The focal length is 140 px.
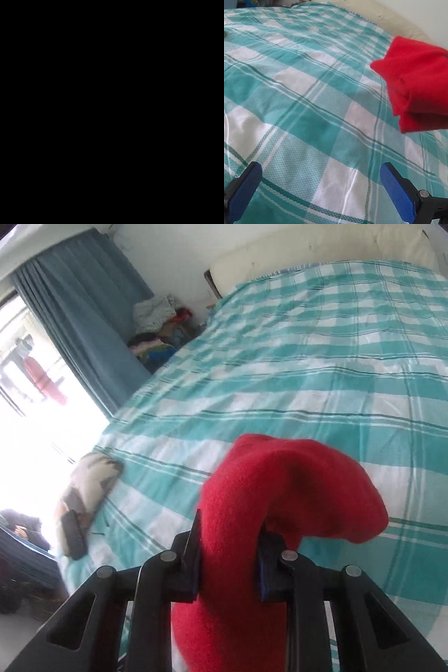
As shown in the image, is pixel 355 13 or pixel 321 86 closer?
pixel 321 86

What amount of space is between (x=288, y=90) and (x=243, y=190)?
0.223 m

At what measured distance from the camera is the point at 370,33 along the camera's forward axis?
4.010 feet

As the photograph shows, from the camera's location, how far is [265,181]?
0.456 ft

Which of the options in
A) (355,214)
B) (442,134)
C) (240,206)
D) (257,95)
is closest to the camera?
(240,206)

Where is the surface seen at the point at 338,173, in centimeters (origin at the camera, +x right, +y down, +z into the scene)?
(0.5, 8.6, 18.9)

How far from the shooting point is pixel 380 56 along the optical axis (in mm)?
975

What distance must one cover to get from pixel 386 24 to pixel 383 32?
200mm

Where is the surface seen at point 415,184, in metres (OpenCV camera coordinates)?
(0.176, 0.150, 0.242)

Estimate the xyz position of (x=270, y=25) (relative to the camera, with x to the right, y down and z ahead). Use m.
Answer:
(-0.284, -0.408, 0.520)

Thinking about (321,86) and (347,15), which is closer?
(321,86)

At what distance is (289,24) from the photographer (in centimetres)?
60.3

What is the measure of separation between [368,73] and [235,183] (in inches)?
19.96

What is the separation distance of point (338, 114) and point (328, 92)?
0.060 metres

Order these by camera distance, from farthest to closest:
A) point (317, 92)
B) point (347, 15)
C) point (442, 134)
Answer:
point (347, 15), point (442, 134), point (317, 92)

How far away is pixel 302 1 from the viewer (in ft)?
4.277

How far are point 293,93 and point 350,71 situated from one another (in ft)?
0.765

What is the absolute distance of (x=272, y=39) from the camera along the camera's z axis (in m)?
0.402

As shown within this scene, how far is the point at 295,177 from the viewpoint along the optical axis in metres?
0.159

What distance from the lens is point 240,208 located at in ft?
0.182

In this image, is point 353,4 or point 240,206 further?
point 353,4

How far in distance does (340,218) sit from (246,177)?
0.425 feet

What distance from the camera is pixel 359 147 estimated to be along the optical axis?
9.68 inches
